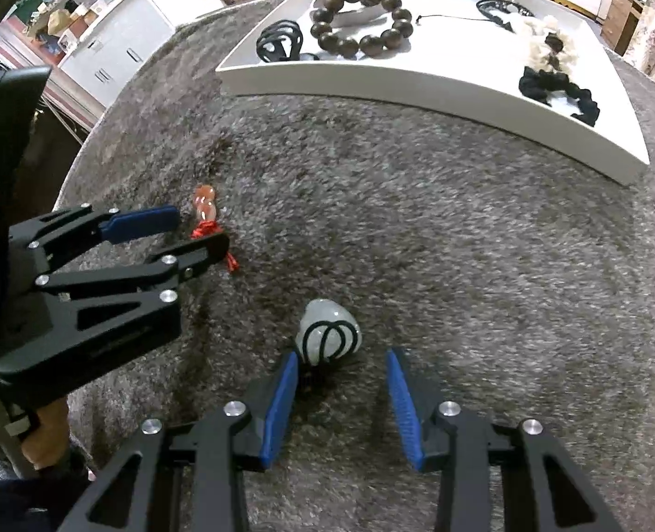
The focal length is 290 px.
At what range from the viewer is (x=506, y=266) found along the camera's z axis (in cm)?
13.0

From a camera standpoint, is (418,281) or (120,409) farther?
(120,409)

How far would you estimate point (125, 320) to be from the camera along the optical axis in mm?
78

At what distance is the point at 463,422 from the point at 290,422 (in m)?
0.100

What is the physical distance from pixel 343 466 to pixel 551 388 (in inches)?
4.69

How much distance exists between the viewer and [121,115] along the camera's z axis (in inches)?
11.25

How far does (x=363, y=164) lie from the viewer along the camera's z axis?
0.165 m

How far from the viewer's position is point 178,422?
151 millimetres

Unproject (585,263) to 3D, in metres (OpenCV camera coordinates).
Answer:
(0.150, -0.004, 0.117)

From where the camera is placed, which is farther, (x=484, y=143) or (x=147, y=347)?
(x=484, y=143)

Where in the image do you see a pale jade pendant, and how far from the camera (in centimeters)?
[328, 331], 12.8 centimeters

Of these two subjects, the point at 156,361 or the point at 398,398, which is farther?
the point at 156,361

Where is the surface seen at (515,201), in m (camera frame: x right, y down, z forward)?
(0.108, -0.039, 0.137)

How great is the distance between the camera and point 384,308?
0.462ft

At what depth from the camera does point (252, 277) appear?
16.3 centimetres

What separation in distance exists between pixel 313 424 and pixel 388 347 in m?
0.057

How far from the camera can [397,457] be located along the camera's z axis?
0.119m

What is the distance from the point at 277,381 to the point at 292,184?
120 millimetres
